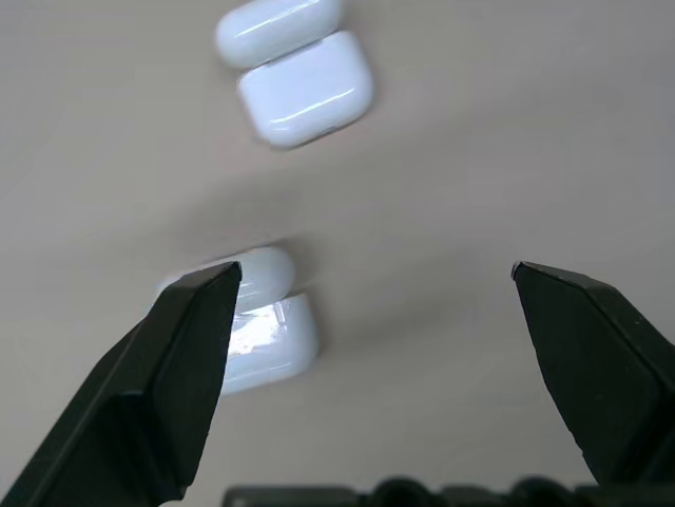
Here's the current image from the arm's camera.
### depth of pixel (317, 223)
I'd estimate 16.7 centimetres.

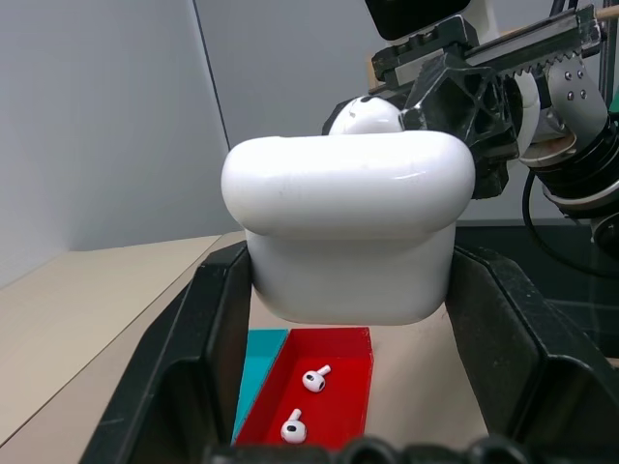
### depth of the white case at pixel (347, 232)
I'd estimate 7.4 centimetres.

